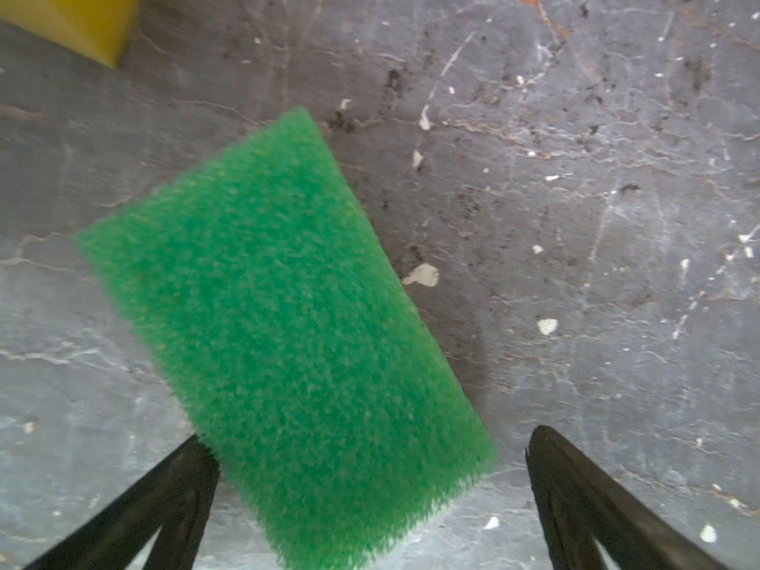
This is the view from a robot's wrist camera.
* **forward reach from the gripper tips to the bright green sponge at (283,335):** 1.2 cm
* **left-right and up-down from the gripper's centerline to the bright green sponge at (283,335):** Left: 2.5 cm, then up: 3.2 cm
